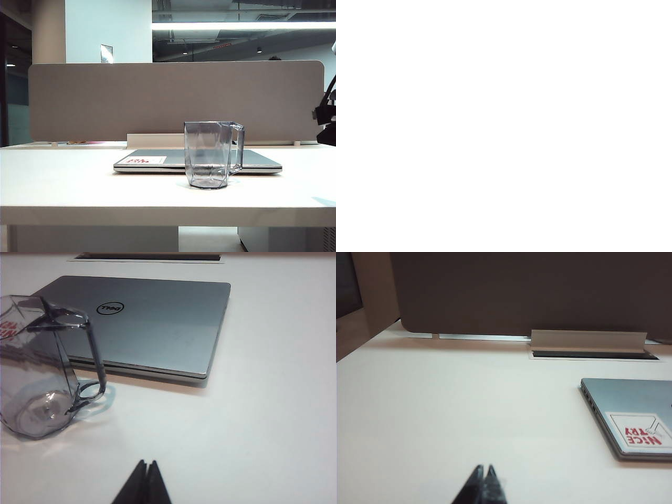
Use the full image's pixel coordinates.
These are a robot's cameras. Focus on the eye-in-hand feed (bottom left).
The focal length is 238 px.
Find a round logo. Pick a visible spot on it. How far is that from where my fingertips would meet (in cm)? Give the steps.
Where the fingertips would meet: at (148, 470), depth ≈ 9.6 cm
Round logo: at (110, 308), depth ≈ 34.9 cm
Forward = object depth - fingertip depth = 34.9 - 9.6 = 25.3 cm
Right of the fingertips ≈ -8.0 cm
Down from the fingertips ≈ -13.7 cm
Straight-line distance = sqrt(forward^2 + right^2 + down^2) = sqrt(25.3^2 + (-8.0)^2 + (-13.7)^2) = 29.9 cm
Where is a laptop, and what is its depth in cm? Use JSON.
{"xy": [157, 325], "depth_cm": 30.6}
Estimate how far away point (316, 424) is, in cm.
20.5
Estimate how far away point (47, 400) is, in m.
0.202
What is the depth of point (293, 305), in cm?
36.1
